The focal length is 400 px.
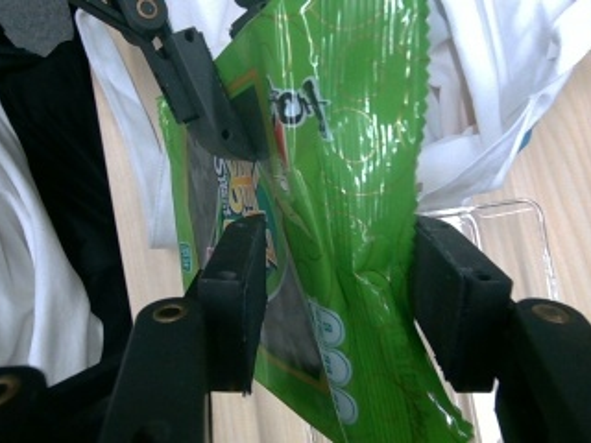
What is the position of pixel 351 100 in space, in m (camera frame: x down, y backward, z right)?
(-0.024, -0.079, 0.011)

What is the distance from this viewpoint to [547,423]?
0.053 meters

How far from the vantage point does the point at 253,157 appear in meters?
0.119

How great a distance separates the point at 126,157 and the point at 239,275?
266 millimetres

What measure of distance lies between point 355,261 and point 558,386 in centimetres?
4.0

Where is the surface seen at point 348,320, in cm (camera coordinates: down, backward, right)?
(2.1, -8.5, 1.1)

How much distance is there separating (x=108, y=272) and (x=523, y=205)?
0.340 metres

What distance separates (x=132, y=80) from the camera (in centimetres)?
31.0

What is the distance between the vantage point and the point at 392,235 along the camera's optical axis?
8.5cm

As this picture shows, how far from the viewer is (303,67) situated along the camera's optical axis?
80 mm

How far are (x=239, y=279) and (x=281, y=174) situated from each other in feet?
0.085

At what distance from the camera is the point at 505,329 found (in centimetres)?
7.1

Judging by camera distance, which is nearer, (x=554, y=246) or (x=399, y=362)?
(x=399, y=362)

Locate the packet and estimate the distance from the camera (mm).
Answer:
(346, 139), 80 mm

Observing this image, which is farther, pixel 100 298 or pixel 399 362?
pixel 100 298

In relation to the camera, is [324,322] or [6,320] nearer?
[324,322]

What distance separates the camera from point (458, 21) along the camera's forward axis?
0.263 meters

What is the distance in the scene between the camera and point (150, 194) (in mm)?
301
